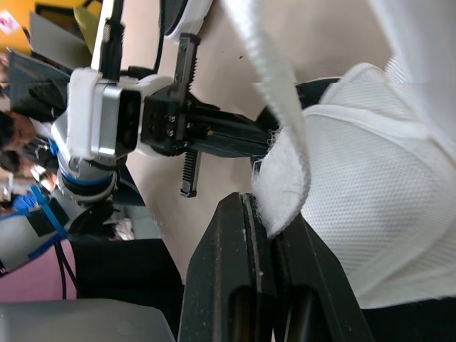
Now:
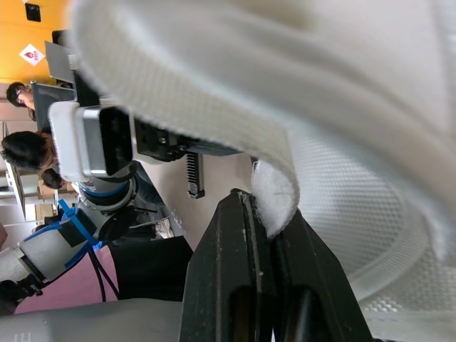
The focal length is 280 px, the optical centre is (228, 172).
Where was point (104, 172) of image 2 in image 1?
[112, 152]
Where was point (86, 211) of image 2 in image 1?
[60, 200]
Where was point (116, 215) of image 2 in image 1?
[93, 208]
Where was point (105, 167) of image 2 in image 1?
[114, 147]
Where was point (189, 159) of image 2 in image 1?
[187, 157]
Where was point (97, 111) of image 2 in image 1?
[117, 90]
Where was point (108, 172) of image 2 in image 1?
[116, 154]
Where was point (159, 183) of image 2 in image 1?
[142, 181]
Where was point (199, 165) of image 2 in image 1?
[196, 165]
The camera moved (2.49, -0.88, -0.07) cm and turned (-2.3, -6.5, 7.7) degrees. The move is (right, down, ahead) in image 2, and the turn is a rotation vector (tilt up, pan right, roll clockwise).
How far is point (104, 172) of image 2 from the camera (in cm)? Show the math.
Same point in image 1: (112, 152)
Lens distortion: small
Corrected for the turn = (112, 152) rotated by (2.3, 6.5, -7.7) degrees = (145, 155)
Disparity in x = 145 - 104 = 41 px
Pixels from centre = 145 - 228 = -83 px
Depth = (focal length * move right - pixels from centre * move ahead) / disparity = (280 * 2.49 - (-83) * (-0.07)) / 41 = (697.2 - 5.81) / 41 = 691.39 / 41 = 16.9 cm
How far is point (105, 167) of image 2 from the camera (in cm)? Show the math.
Same point in image 1: (114, 147)
Lens distortion: small
Corrected for the turn = (114, 147) rotated by (2.3, 6.5, -7.7) degrees = (146, 150)
Disparity in x = 146 - 105 = 41 px
Pixels from centre = 146 - 228 = -82 px
Depth = (focal length * move right - pixels from centre * move ahead) / disparity = (280 * 2.49 - (-82) * (-0.07)) / 41 = (697.2 - 5.74) / 41 = 691.46 / 41 = 16.9 cm
